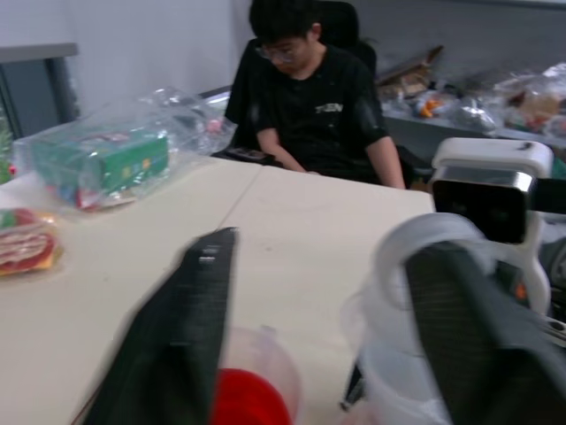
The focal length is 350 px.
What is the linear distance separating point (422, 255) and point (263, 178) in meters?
0.613

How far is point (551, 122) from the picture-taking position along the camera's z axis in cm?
135.5

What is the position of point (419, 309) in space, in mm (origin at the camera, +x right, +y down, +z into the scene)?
(34, 24, 88)

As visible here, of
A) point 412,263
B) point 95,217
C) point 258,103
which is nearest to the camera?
point 412,263

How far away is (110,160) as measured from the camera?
0.515 metres

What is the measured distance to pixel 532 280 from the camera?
0.182m

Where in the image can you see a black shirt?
(310,107)

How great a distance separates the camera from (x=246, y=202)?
0.599 m

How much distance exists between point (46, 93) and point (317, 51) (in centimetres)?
75.0

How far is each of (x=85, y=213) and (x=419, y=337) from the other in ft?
1.772

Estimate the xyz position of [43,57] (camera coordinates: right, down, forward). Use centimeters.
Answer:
(-56.8, -37.7, 81.1)

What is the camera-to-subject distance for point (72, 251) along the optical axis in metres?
0.441

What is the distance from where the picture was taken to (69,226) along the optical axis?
48.5 centimetres

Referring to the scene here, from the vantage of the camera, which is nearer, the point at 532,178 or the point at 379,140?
the point at 532,178

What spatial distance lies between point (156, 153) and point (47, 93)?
0.502m

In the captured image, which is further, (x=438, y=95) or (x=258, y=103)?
(x=438, y=95)

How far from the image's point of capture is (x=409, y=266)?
0.092 metres

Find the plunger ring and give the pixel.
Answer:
[390, 266]

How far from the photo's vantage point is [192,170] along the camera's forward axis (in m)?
0.683
